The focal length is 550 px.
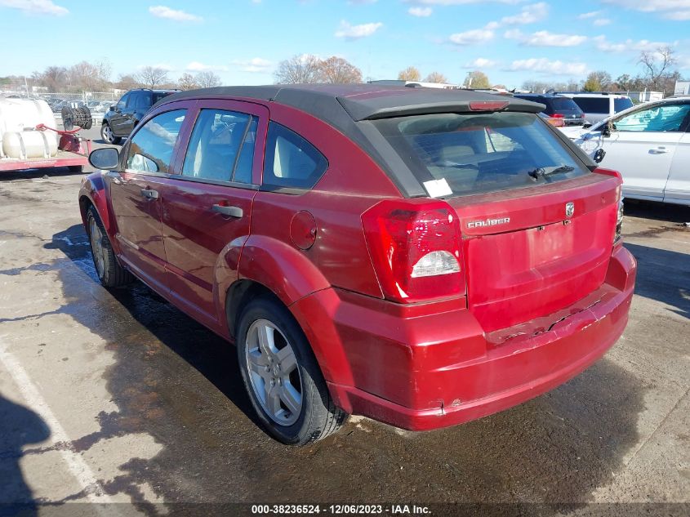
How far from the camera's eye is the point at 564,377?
2.59 metres

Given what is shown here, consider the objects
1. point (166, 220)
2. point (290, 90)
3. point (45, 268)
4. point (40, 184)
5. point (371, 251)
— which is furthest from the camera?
point (40, 184)

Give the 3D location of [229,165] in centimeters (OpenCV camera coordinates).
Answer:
(-66, -53, 318)

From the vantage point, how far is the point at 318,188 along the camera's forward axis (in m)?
2.56

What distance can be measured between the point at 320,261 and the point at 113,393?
1873 mm

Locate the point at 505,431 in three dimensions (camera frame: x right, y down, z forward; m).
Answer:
(0.89, 0.96, 3.06)

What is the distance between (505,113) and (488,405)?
1.59 m

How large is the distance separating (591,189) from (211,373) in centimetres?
258

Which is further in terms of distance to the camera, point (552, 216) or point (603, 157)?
point (603, 157)

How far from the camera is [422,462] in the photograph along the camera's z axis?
110 inches

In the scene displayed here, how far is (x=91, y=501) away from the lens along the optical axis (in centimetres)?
254

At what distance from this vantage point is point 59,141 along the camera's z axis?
14000 millimetres

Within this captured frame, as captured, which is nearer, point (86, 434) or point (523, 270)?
point (523, 270)

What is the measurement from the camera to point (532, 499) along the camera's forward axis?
2531mm

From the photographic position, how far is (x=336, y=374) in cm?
245

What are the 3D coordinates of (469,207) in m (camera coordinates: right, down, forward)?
(0.51, -0.21, 2.27)

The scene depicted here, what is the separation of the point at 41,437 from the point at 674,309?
4853 mm

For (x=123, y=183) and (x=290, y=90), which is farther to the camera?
(x=123, y=183)

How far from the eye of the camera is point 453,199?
2336 mm

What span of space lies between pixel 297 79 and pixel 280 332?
50380 mm

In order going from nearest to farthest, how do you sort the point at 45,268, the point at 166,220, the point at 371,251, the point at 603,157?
the point at 371,251 → the point at 166,220 → the point at 45,268 → the point at 603,157

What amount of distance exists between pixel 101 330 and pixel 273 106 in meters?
2.53

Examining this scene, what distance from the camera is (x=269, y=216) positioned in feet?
8.91
